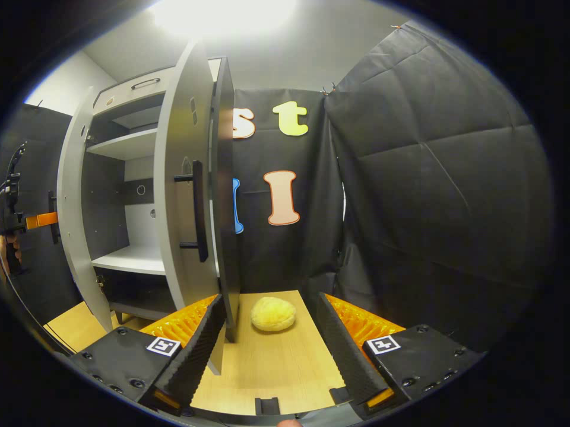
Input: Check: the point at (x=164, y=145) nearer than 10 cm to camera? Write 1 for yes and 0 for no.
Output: 0
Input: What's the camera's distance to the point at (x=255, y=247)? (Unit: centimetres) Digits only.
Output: 97.5
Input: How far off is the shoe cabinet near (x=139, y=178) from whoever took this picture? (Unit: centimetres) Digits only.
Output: 61.7
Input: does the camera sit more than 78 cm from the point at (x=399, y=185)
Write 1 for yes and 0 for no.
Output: 0
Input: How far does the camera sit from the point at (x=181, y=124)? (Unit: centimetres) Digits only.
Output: 20.8
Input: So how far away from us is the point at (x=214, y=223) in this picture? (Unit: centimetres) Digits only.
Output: 41.3
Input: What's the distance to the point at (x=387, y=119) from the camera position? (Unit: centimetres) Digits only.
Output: 53.3
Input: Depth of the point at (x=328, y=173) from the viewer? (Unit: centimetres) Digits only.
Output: 103.1
